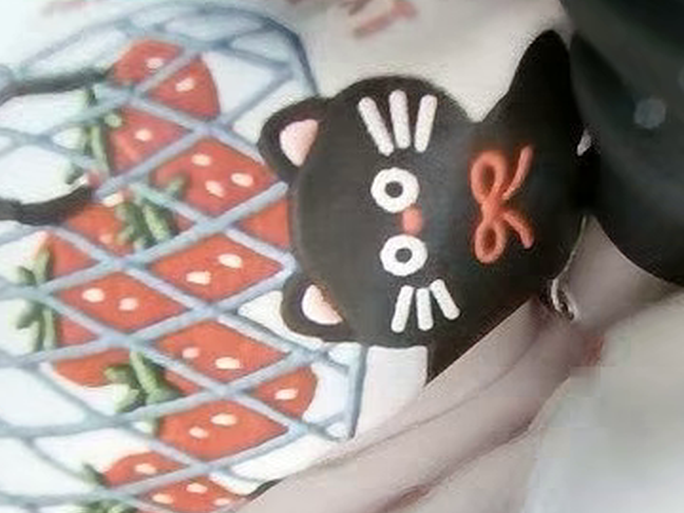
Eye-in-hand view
Prompt: How much distance separates the camera from the point at x=671, y=464?
Response: About 58 mm.

Prompt: how far the point at x=278, y=225 from the point at x=599, y=502
Response: About 54 mm.

Prompt: What is the depth value of the point at x=278, y=225?
Response: About 84 mm.

Prompt: closest to cam between the point at x=599, y=502 and the point at x=170, y=67?
Response: The point at x=599, y=502.

Prompt: Which is further off, the point at x=2, y=318 or the point at x=230, y=156?
Response: The point at x=2, y=318.

